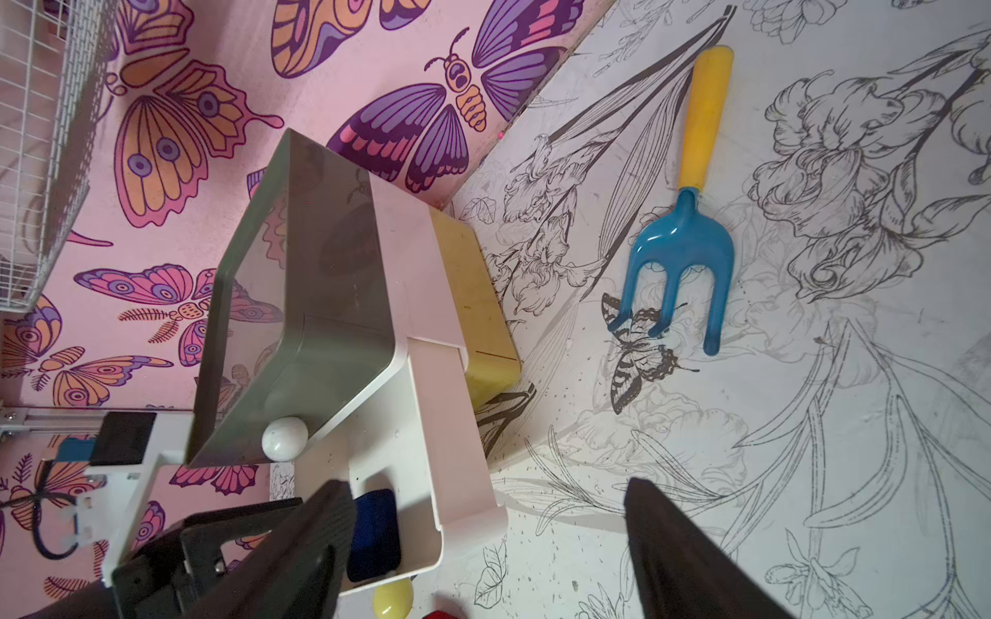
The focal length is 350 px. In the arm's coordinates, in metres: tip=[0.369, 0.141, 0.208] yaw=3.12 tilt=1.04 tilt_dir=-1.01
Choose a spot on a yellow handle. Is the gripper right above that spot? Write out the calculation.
Yellow handle: at (714, 63)
Where the gripper would land: (693, 466)
Error right in the image ≈ 0.066 m
Error up in the image ≈ 0.259 m
Image right, in the arm's axes = (cos(yaw), sin(yaw)) = (cos(3.12), sin(3.12)) = (-1.000, 0.022)
Image up, in the arm's axes = (-sin(yaw), cos(yaw)) = (-0.022, -1.000)
Move = error right × image right + error up × image up = 0.066 × (-1.000, 0.022) + 0.259 × (-0.022, -1.000) = (-0.072, -0.258) m
Target = tip + move = (0.369, 0.141) + (-0.072, -0.258) = (0.297, -0.117) m
Length of the move = √((-0.072)² + (-0.258)²) = 0.268 m
Lined up (within 0.02 m)? 0.268 ≥ 0.02, so no
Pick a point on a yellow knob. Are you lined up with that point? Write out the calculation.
Yellow knob: at (394, 596)
Where the gripper would land: (693, 466)
Error right in the image ≈ -0.174 m
Error up in the image ≈ -0.083 m
Image right, in the arm's axes = (cos(yaw), sin(yaw)) = (cos(3.12), sin(3.12)) = (-1.000, 0.022)
Image up, in the arm's axes = (-sin(yaw), cos(yaw)) = (-0.022, -1.000)
Move = error right × image right + error up × image up = -0.174 × (-1.000, 0.022) + (-0.083) × (-0.022, -1.000) = (0.176, 0.079) m
Target = tip + move = (0.369, 0.141) + (0.176, 0.079) = (0.545, 0.220) m
Length of the move = √(0.176² + 0.079²) = 0.193 m
Lined up (within 0.02 m)? 0.193 ≥ 0.02, so no
